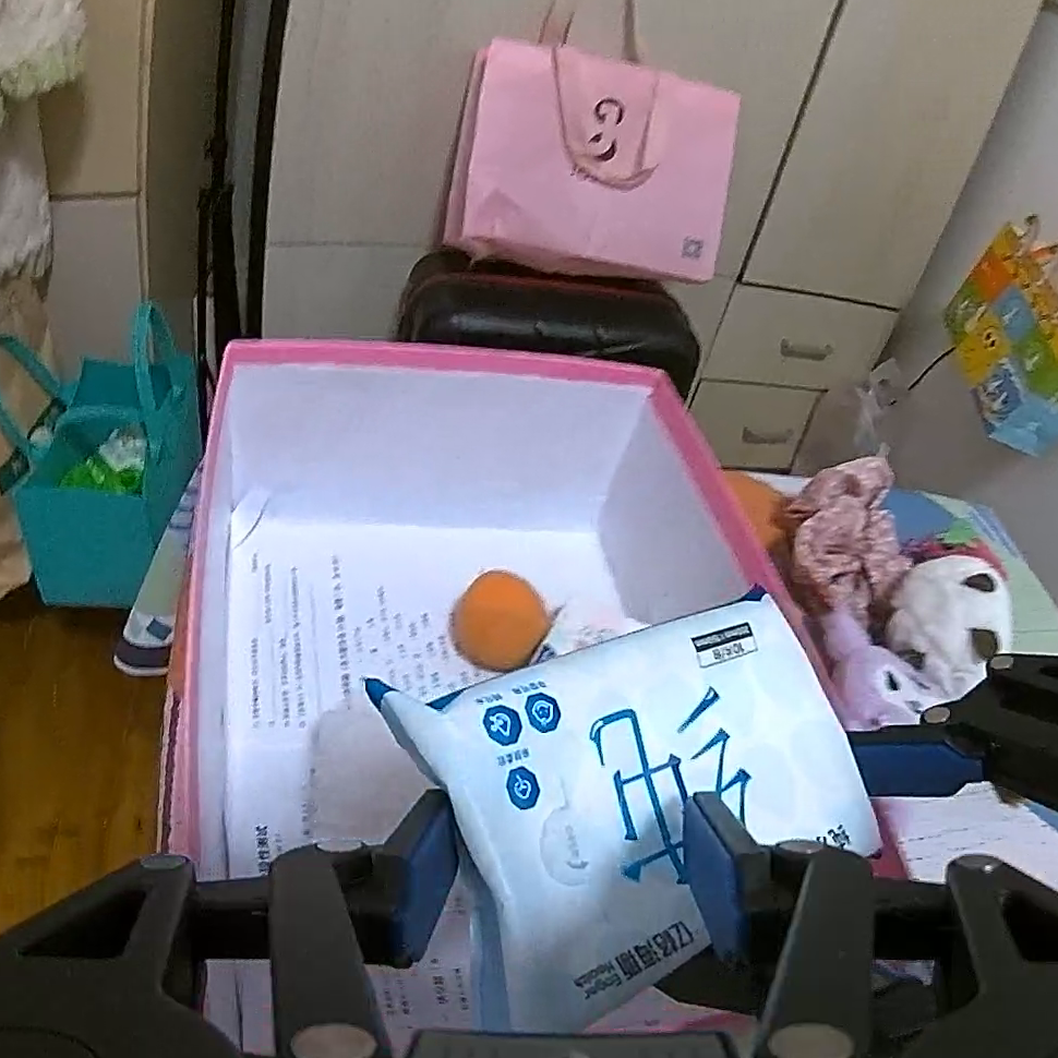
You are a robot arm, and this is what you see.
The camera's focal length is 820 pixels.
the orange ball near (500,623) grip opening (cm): 4.0
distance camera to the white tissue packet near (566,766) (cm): 15.1
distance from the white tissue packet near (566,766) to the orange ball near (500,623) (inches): 8.1
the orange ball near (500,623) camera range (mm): 354
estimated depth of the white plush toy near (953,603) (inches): 15.6
